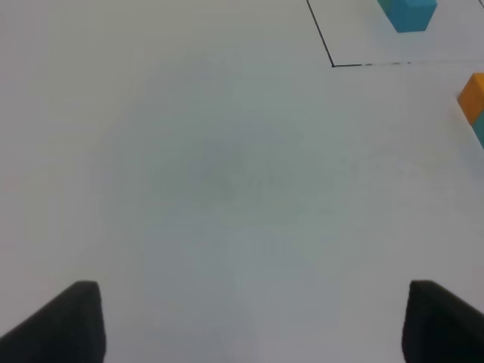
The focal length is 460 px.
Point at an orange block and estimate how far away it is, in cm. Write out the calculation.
Pixel: (471, 98)
Edge pixels: (470, 77), (470, 123)
Size in the image = 123 - 77 = 46 px
Physical size ≈ 4.9 cm
Distance = focal length * physical size / size in the image = 460 * 4.9 / 46 = 49.0 cm
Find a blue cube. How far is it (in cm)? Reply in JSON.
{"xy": [409, 15], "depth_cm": 57.6}
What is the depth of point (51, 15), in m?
0.555
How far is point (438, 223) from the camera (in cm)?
40.2
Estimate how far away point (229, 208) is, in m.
0.396
